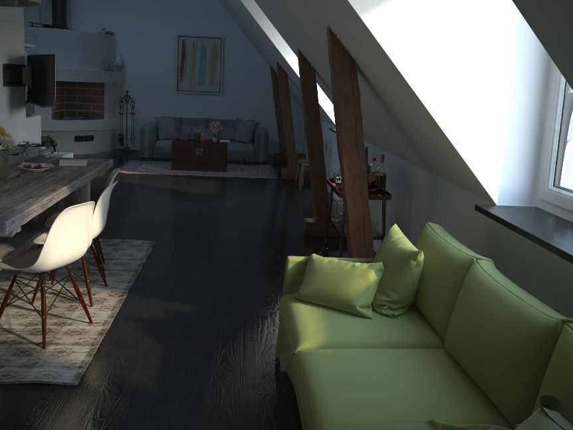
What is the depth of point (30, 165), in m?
4.58
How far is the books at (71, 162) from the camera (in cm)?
480.7
